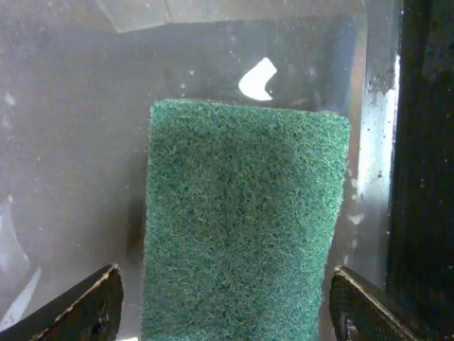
How far is the green sponge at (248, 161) beyond where the jaws currently end, along the gripper axis in inches? Number only. Answer: 0.2
Is the green sponge on the gripper's line, within 0.8 inches? Write 1 for yes and 0 for no. Answer: 0
